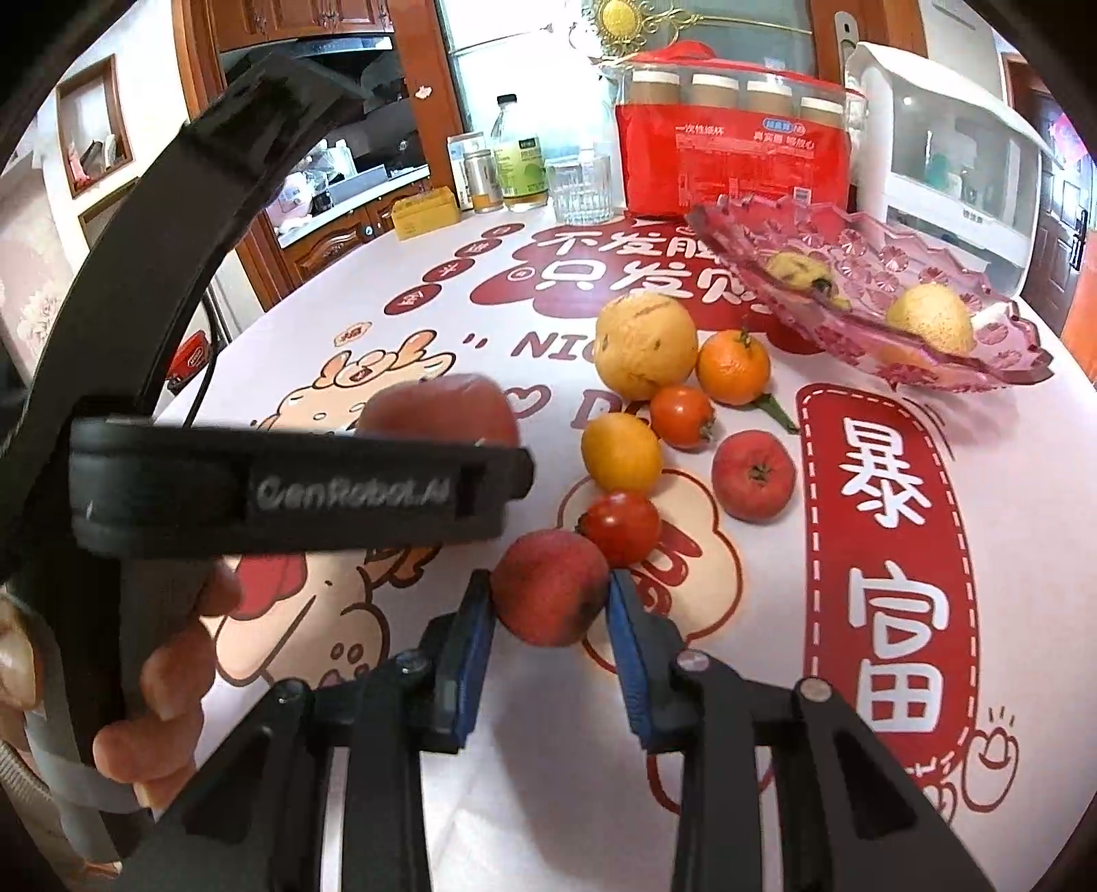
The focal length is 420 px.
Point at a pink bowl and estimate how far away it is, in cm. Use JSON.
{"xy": [877, 261], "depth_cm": 25.2}
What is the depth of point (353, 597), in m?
0.161
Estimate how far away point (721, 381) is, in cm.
18.9
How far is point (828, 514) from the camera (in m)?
0.152
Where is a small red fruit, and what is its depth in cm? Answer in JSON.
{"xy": [622, 521], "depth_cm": 14.2}
